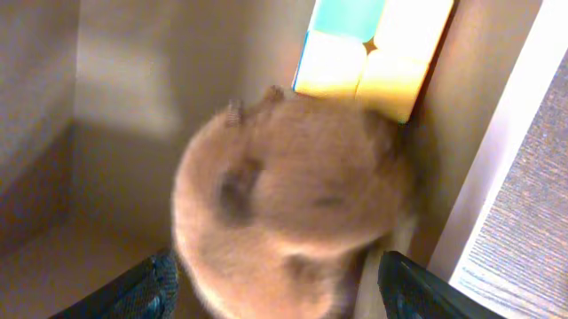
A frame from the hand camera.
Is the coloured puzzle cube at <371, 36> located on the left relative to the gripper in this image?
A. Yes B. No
B
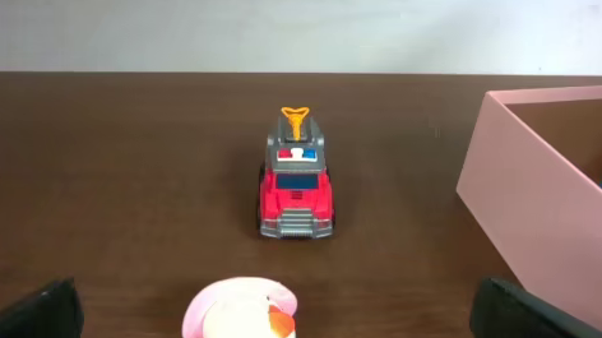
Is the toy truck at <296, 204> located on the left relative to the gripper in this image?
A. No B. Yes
A
